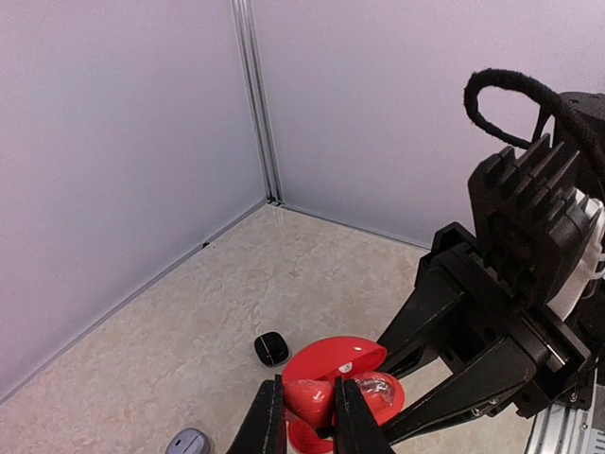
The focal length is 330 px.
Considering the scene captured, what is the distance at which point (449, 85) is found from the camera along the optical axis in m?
0.511

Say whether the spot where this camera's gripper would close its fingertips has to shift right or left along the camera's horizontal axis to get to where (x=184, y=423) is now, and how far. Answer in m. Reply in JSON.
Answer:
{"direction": "left", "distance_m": 0.164}

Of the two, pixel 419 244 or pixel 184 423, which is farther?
pixel 419 244

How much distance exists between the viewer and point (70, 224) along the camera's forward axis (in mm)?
508

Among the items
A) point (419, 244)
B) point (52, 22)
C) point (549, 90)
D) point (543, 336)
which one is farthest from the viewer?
point (419, 244)

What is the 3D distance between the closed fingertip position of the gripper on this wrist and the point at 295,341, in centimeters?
41.6

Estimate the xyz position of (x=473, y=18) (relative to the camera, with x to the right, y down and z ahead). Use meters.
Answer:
(0.275, -0.339, 0.419)

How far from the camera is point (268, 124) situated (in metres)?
0.825

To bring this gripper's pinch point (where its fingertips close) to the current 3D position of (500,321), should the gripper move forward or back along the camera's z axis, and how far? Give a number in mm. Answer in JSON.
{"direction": "forward", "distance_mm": 18}

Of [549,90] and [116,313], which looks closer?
[549,90]

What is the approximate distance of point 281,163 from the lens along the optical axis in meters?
0.874

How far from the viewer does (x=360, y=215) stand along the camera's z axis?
2.618ft

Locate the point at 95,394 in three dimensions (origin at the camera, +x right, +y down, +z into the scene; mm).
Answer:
(-337, 270, 420)

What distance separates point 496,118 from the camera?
1.597 feet

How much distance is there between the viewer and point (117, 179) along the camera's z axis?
0.567 metres

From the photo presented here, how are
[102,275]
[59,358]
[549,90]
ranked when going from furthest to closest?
1. [102,275]
2. [59,358]
3. [549,90]

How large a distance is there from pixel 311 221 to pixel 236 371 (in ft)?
1.322

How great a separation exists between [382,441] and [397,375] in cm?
9.9

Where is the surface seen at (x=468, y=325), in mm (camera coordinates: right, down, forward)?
(77, 46, 138)

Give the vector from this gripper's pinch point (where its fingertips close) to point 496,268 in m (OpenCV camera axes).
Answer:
(0.062, -0.037, 0.002)

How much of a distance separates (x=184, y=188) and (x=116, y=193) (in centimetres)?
16.4

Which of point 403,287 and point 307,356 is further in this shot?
point 403,287

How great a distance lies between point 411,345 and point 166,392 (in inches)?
17.15

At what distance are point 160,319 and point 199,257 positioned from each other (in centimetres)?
18.3

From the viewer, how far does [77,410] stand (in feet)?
1.291

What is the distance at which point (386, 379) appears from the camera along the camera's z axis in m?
0.112

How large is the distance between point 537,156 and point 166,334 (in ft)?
1.907
